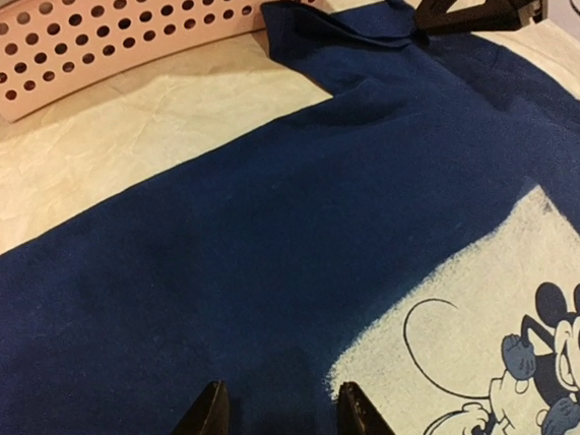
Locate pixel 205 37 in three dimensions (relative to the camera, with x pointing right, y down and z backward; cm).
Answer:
(-6.1, -13.3, -22.6)

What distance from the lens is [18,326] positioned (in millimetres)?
116

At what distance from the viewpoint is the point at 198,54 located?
228 millimetres

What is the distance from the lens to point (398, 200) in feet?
0.548

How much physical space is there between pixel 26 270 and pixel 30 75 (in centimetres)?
13.0

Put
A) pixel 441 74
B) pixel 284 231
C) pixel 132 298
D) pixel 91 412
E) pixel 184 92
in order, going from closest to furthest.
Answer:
pixel 91 412 < pixel 132 298 < pixel 284 231 < pixel 184 92 < pixel 441 74

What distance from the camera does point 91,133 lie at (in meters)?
0.182

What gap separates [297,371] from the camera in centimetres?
12.1

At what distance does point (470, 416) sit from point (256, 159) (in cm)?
15.6

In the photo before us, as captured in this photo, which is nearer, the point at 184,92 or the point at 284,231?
the point at 284,231

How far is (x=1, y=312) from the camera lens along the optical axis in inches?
4.65

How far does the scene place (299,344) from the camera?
12.7cm

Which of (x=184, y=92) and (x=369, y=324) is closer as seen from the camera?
(x=369, y=324)

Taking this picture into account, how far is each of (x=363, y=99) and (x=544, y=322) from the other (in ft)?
0.531

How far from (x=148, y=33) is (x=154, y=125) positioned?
0.246ft

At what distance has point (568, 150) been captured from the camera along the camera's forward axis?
0.678 ft

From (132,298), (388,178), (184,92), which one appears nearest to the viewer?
(132,298)

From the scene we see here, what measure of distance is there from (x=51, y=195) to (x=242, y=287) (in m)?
0.120

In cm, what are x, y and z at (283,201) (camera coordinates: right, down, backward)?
(-0.3, -0.7, -16.1)

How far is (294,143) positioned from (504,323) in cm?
13.9

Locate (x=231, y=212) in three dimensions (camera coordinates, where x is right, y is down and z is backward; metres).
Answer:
(-0.027, -0.002, -0.156)

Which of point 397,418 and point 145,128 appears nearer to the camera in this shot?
point 397,418

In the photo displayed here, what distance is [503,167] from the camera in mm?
187
